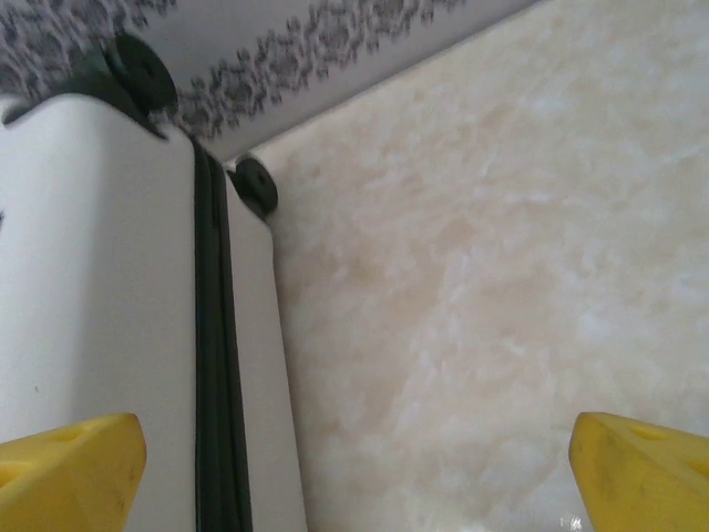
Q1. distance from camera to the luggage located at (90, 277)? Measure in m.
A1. 0.210 metres

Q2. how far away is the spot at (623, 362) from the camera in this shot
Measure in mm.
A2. 266 millimetres

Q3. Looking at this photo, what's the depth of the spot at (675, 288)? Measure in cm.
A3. 27.1 centimetres

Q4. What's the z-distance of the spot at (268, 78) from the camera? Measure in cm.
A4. 45.9 centimetres

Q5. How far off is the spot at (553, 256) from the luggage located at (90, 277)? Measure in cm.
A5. 29.1 centimetres

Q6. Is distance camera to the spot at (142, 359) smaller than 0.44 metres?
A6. yep

